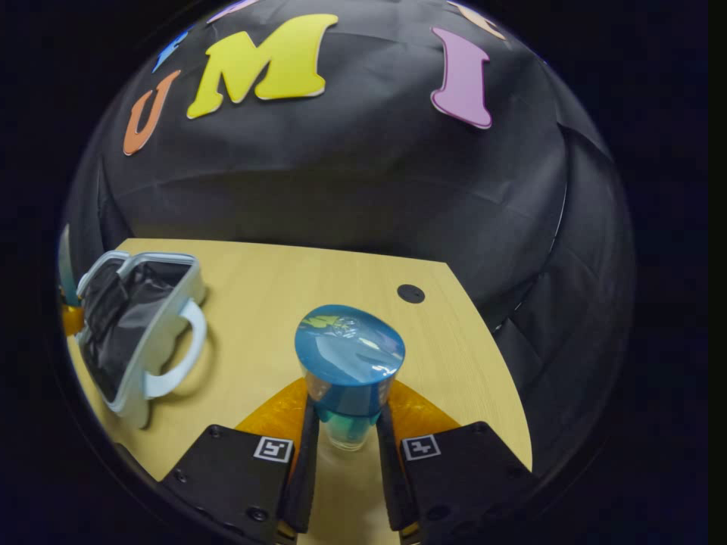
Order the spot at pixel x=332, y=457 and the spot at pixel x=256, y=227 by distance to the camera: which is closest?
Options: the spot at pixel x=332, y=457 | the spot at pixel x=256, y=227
the spot at pixel x=332, y=457
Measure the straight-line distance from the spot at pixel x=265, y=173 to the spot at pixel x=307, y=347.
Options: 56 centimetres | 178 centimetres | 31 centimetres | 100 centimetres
56 centimetres
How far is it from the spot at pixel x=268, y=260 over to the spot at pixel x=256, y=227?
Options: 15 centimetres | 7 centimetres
15 centimetres
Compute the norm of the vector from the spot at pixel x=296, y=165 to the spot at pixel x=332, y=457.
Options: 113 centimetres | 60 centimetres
60 centimetres
